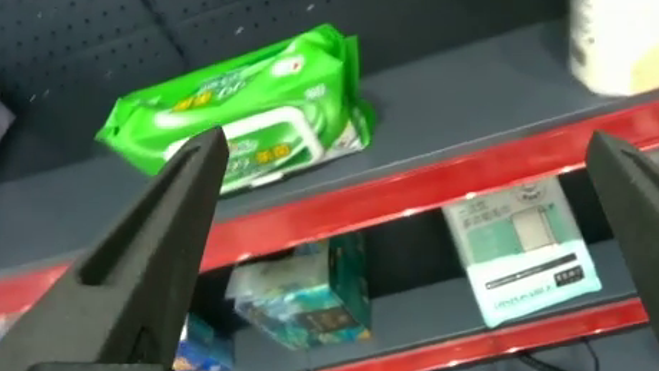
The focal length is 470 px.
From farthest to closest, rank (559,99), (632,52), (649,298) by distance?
(559,99) > (632,52) > (649,298)

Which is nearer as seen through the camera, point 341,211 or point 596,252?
point 341,211

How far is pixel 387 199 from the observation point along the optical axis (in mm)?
402

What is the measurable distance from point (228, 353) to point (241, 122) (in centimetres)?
51.3

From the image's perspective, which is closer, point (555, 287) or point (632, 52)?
point (632, 52)

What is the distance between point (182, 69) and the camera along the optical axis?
63.4 centimetres

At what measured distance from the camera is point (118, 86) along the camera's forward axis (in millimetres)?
630

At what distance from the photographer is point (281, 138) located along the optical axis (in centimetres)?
38.0

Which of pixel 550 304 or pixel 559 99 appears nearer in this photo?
pixel 559 99

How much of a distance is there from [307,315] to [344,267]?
0.082 m

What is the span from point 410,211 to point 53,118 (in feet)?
1.584

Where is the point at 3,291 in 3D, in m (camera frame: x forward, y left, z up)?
(0.479, 0.299, -0.098)

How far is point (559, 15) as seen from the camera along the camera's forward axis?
443 millimetres

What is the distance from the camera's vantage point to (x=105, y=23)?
0.609 meters

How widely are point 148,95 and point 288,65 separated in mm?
129

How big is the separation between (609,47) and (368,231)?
0.540 m

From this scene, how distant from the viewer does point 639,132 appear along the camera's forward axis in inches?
14.02

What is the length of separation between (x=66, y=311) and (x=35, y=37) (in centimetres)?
65.9

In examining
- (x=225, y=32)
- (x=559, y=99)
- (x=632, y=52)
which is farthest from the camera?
(x=225, y=32)

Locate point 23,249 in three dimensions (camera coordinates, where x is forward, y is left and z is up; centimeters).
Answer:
(48.1, 28.4, -6.0)

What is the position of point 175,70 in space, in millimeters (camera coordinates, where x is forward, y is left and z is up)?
(634, 196, 150)

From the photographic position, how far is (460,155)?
0.382 meters

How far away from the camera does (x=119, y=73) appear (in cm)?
64.3
